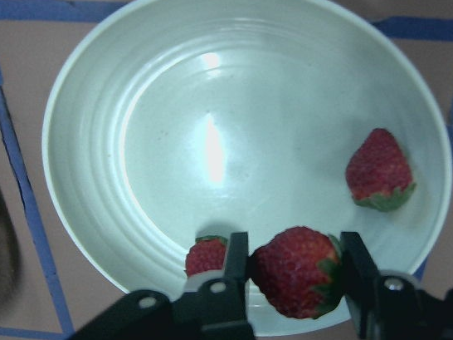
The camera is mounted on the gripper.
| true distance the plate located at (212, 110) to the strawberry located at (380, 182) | 8.7 centimetres |
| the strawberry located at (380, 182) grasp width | 2.9 centimetres |
